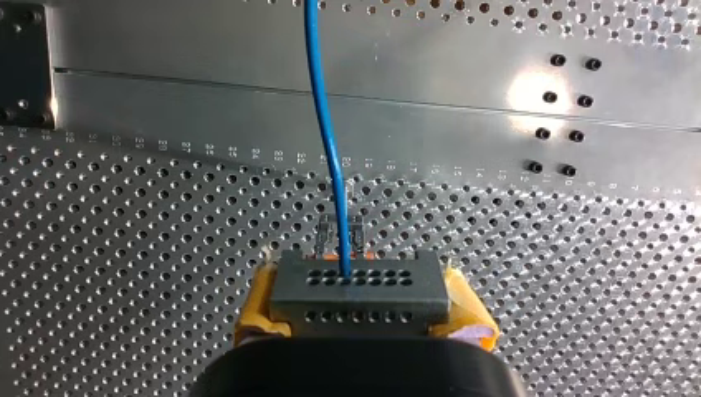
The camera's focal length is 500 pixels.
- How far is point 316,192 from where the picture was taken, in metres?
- 0.447 metres
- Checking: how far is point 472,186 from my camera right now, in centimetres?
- 44.7 centimetres
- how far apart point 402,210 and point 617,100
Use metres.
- 0.205 metres
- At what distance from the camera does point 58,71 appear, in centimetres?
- 41.5 centimetres
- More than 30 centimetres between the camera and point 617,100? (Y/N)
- Y
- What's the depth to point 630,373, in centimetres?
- 51.0 centimetres
